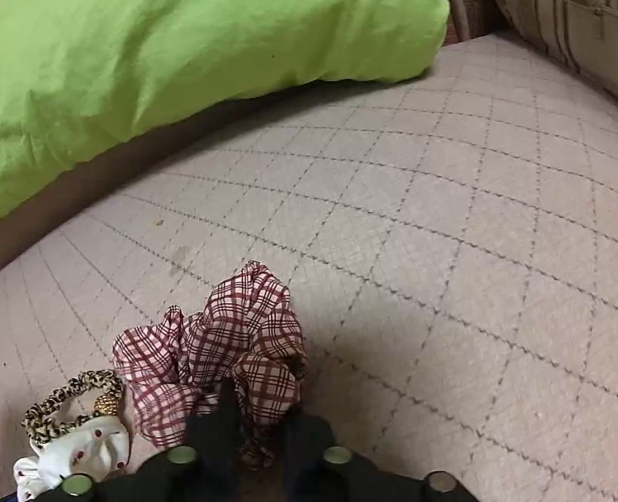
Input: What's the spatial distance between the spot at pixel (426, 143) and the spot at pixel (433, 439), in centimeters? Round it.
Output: My estimate is 16 centimeters.
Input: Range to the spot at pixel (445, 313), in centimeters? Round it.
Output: Maybe 13 centimeters.
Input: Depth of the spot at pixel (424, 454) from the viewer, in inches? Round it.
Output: It's roughly 4 inches from the lens.
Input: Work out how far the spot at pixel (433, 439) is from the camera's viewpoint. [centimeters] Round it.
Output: Close to 10 centimeters.
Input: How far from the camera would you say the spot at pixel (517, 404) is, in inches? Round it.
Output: Roughly 4 inches from the viewpoint.
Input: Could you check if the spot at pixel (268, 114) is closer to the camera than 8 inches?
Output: no
